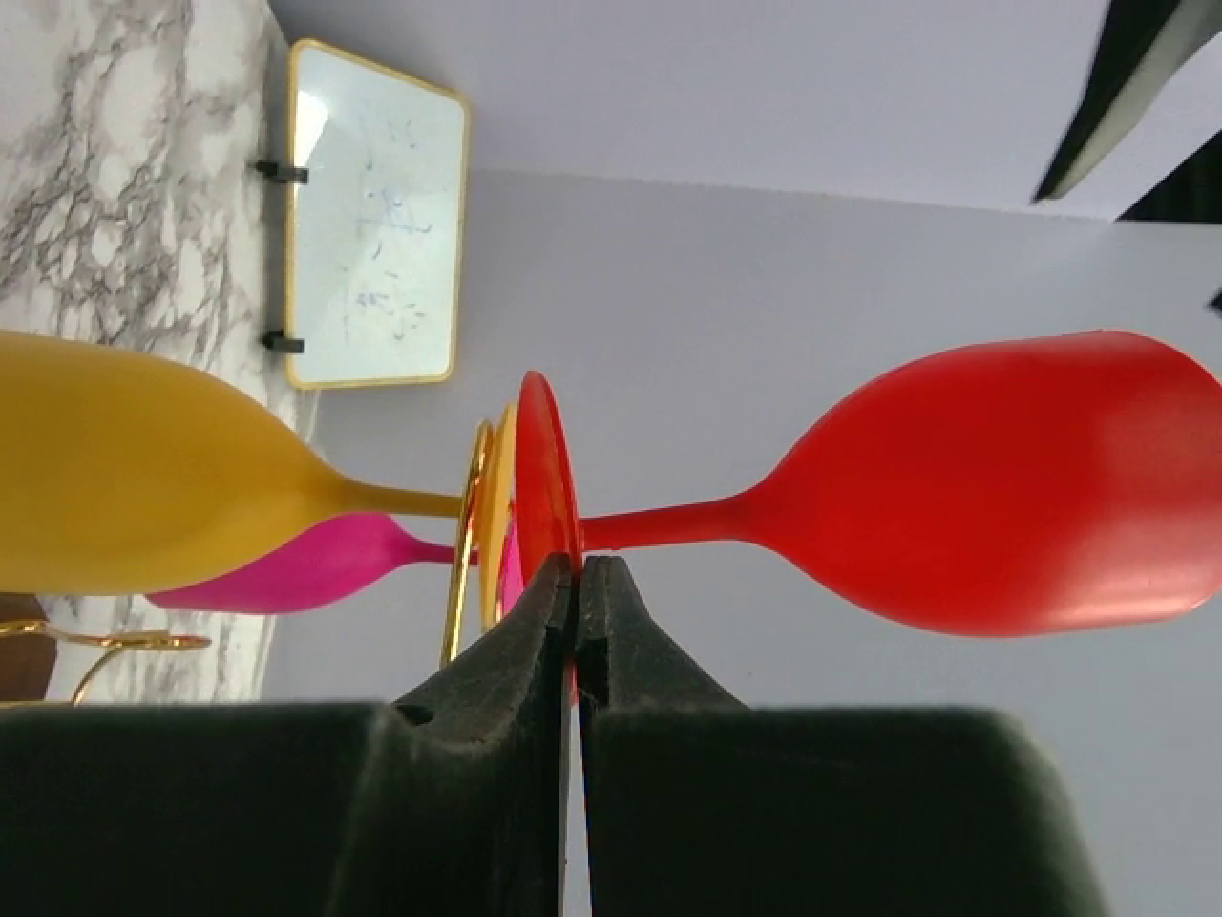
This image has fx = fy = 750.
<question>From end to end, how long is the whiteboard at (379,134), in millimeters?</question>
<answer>Taking its longest dimension, the whiteboard at (379,134) measures about 298 mm.</answer>
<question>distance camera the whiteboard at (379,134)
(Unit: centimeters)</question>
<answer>The whiteboard at (379,134) has a depth from the camera of 70.7 cm.</answer>
